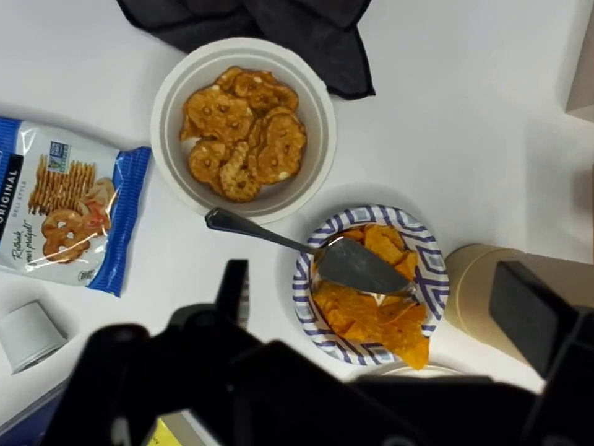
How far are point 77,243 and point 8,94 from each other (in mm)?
148

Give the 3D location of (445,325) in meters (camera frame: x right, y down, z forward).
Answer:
(0.153, 0.106, 0.476)

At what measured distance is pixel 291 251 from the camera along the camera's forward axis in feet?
1.464

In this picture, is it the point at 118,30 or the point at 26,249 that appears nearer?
the point at 26,249

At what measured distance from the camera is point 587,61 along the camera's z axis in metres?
0.476

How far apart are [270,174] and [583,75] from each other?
34.4 cm

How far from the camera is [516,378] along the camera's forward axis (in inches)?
19.49

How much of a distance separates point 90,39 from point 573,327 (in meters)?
0.432

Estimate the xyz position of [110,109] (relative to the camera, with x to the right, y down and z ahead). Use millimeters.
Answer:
(-172, -104, 413)

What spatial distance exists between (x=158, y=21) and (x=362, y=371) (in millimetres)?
383

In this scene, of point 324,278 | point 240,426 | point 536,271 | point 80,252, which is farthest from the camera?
point 324,278

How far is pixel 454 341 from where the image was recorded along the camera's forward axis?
1.571ft

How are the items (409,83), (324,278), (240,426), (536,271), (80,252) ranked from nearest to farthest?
(240,426) → (536,271) → (80,252) → (324,278) → (409,83)

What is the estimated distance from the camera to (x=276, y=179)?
40.6cm

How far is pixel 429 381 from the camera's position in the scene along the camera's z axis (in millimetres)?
98

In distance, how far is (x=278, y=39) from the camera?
15.87 inches

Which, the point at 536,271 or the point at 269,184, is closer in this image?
the point at 536,271

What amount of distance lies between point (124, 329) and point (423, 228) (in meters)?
0.362

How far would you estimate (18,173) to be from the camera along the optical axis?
37.8 cm

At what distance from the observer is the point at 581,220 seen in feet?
1.644

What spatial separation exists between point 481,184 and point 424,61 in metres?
0.140

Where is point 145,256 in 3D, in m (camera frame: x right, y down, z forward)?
(-0.144, 0.032, 0.424)

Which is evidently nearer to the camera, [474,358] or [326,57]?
[326,57]
